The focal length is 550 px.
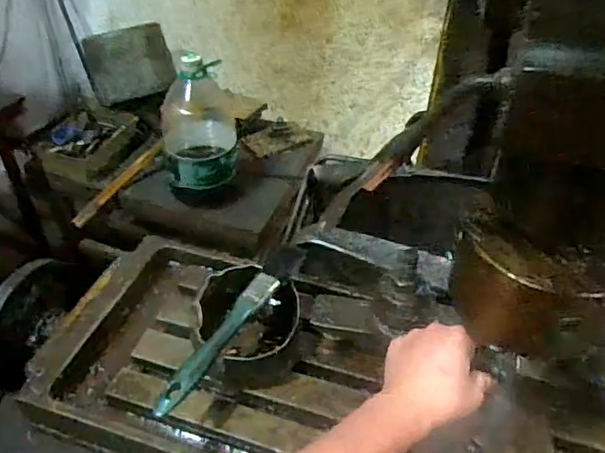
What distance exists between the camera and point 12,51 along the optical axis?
190.7 centimetres

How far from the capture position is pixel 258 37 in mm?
1733

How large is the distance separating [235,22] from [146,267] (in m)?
1.289

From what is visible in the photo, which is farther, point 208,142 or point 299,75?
point 299,75

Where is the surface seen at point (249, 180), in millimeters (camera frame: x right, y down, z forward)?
(-148, -128, 1535)

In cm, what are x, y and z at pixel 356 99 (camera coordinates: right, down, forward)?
(17.6, -41.6, 179.5)

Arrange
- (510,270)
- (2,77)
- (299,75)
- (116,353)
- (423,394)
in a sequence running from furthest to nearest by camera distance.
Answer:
(2,77), (299,75), (116,353), (423,394), (510,270)

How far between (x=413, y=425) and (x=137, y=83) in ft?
4.628

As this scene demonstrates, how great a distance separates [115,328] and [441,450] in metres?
0.367

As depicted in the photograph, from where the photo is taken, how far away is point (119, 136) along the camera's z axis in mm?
1608

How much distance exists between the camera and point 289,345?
1.740ft

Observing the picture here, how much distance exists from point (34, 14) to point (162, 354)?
68.11 inches

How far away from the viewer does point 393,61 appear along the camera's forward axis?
1709 millimetres

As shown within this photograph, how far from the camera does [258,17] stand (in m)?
1.690

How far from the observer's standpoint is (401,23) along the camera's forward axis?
1651mm

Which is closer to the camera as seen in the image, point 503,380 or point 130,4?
point 503,380

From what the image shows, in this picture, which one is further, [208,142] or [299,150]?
[299,150]

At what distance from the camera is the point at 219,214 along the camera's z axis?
1.496 meters

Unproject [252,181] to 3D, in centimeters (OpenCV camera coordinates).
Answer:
(-14.1, -12.6, 154.0)

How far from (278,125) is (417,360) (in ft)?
3.962

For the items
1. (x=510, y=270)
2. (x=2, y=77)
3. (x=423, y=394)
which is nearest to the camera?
(x=510, y=270)

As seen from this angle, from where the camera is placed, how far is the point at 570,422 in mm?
496

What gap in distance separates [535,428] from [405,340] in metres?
0.139
